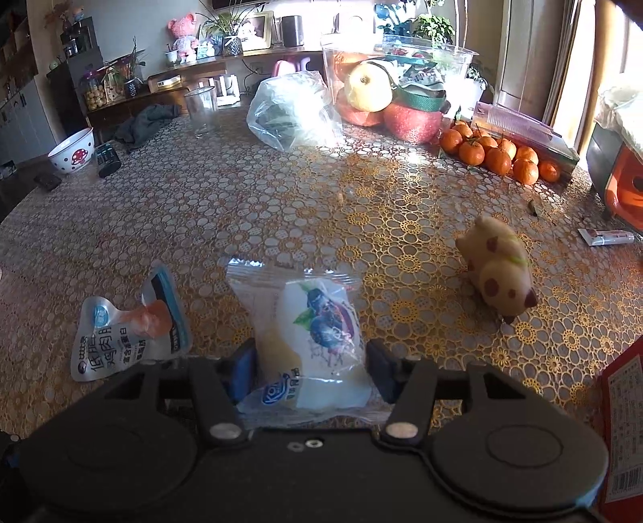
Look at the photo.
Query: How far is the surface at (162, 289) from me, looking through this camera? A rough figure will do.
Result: ~19 cm
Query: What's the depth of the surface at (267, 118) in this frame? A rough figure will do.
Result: ~35 cm
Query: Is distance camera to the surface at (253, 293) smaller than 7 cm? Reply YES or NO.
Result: NO
